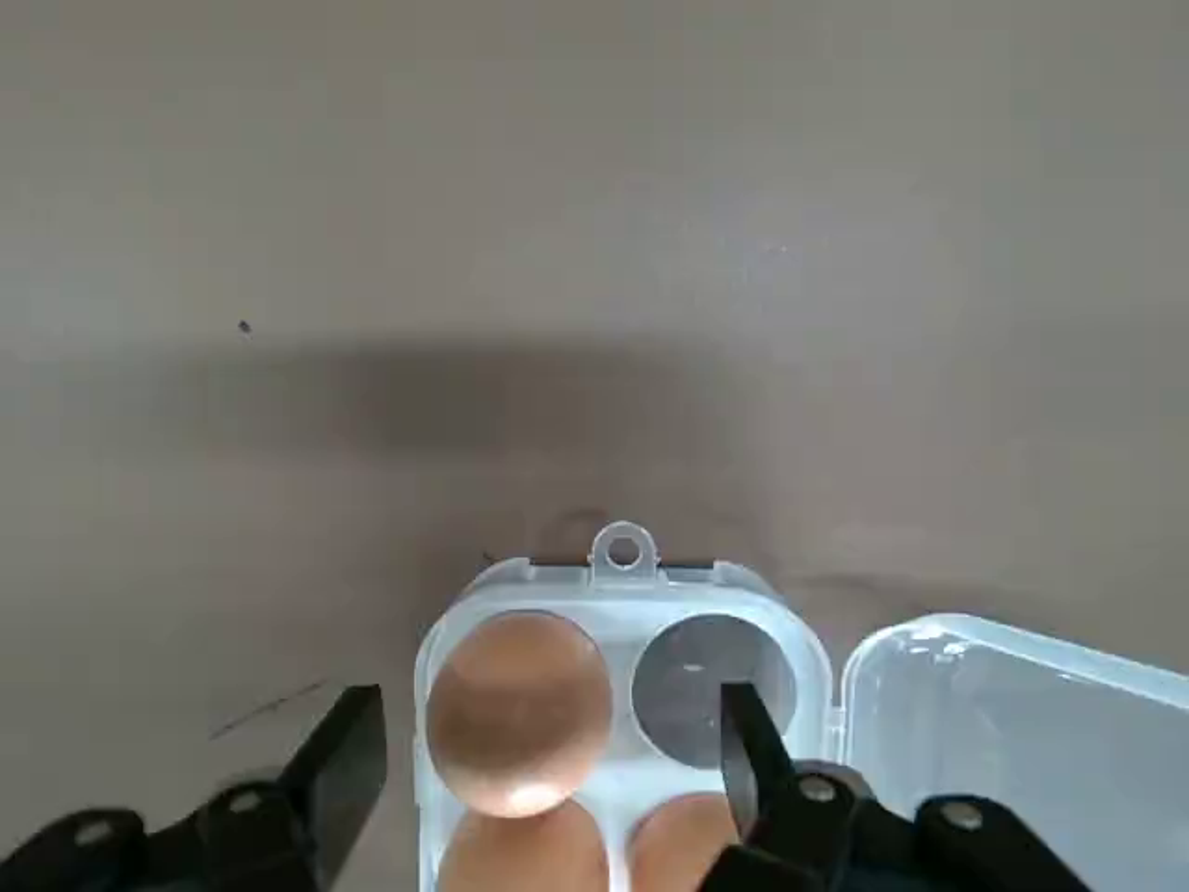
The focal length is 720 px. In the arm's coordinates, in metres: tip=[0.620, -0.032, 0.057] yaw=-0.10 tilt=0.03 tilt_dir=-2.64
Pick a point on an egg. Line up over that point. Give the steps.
Egg: pixel (522, 714)
Spot straight below the gripper: (558, 694)
Error right in the picture ≈ -0.008 m
Error up in the picture ≈ -0.004 m
Picture right, in the arm's axes = (cos(yaw), sin(yaw)) = (cos(-0.10), sin(-0.10)) = (0.995, -0.100)
Picture up, in the arm's axes = (-sin(yaw), cos(yaw)) = (0.100, 0.995)
Move = error right × picture right + error up × picture up = -0.008 × (0.995, -0.100) + (-0.004) × (0.100, 0.995) = (-0.008, -0.003) m
Target = tip + move = (0.620, -0.032) + (-0.008, -0.003) = (0.612, -0.035) m
Distance to move = √((-0.008)² + (-0.003)²) = 0.009 m
Lined up to begin with (within 0.02 m)? 0.009 < 0.02, so yes
